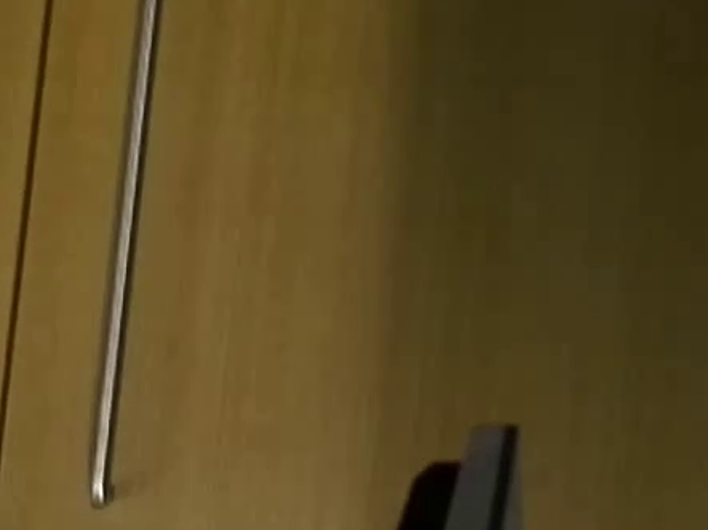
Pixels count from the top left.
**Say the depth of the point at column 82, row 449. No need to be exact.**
121 cm

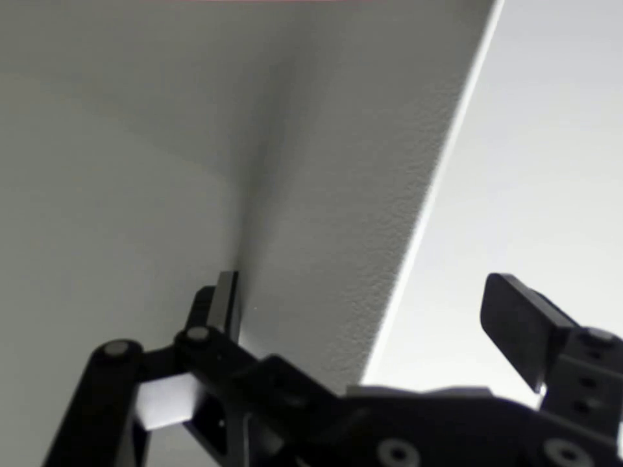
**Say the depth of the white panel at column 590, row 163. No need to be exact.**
46 cm

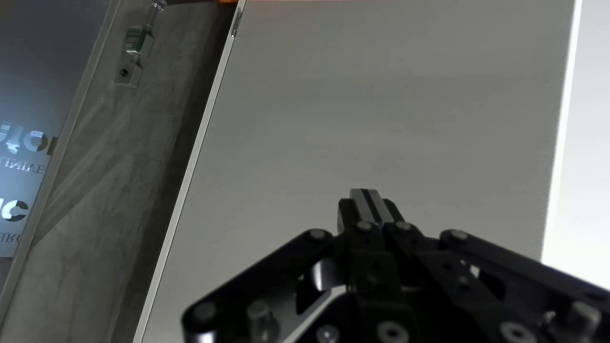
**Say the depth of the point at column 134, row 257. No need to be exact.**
108 cm

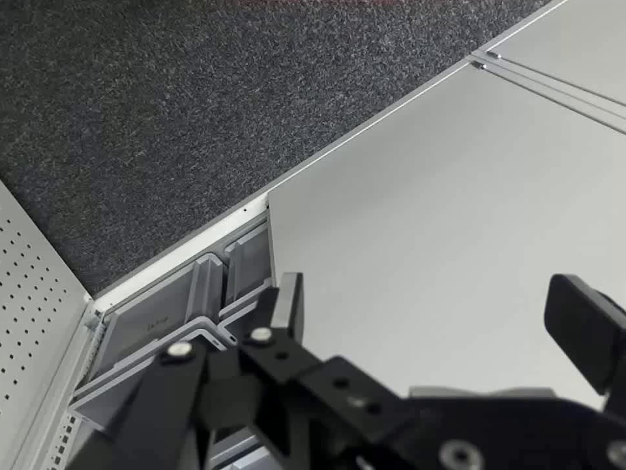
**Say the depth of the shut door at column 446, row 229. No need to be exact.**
71 cm

